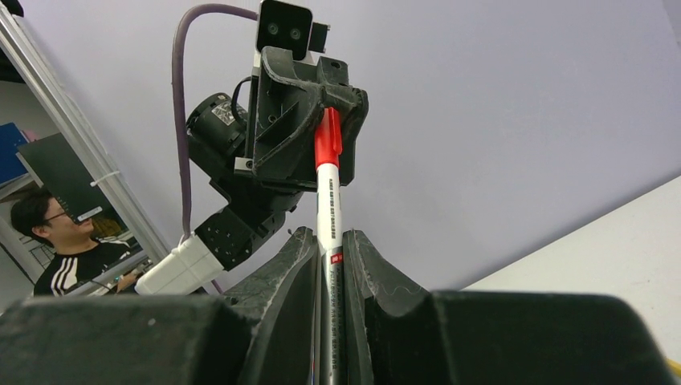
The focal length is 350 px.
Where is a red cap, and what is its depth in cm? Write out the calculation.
Location: (327, 134)
Edges: (315, 137), (341, 137)
Apparent size = 341 − 315 = 26 px
Actual size ≈ 1.3 cm
Depth = focal length × actual size / apparent size = 350 × 1.3 / 26 = 17.5 cm
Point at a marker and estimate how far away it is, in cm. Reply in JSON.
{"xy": [329, 358], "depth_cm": 9.8}
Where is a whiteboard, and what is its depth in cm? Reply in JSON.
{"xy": [521, 132], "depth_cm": 66.6}
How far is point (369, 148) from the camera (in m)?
0.668
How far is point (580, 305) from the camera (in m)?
0.032
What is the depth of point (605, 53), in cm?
63.5
